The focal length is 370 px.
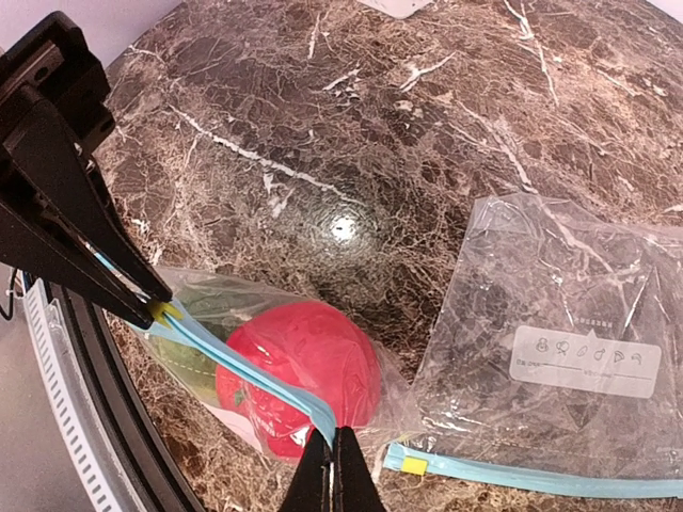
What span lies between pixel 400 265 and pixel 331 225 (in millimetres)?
59

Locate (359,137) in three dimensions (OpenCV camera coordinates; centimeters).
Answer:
(2.2, -9.7, 28.5)

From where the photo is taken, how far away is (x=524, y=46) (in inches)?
10.77

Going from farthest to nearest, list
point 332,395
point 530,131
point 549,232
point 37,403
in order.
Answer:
1. point 37,403
2. point 530,131
3. point 549,232
4. point 332,395

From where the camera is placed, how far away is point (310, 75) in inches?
12.85

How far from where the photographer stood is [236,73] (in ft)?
1.182

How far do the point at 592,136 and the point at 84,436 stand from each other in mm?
519

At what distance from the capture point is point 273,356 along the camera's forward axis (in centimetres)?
14.9

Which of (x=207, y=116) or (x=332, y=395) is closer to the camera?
(x=332, y=395)

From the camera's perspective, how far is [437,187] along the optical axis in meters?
0.253

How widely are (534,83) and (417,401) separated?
27.2cm

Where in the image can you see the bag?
(229, 300)

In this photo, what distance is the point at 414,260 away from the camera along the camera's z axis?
0.240 meters

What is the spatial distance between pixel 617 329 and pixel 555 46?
263 millimetres

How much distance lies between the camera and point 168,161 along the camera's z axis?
13.46 inches

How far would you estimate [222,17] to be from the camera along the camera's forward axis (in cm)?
41.9

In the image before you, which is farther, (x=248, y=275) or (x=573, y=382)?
(x=248, y=275)

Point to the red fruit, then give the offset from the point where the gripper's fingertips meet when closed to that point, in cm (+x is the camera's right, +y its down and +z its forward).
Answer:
[304,368], offset (-1.1, -0.7, 5.0)

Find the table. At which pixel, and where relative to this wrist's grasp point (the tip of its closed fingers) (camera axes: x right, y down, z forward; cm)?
[321, 140], offset (-0.8, -14.9, 20.1)

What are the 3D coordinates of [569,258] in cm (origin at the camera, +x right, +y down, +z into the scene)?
(15.9, 0.1, 21.0)
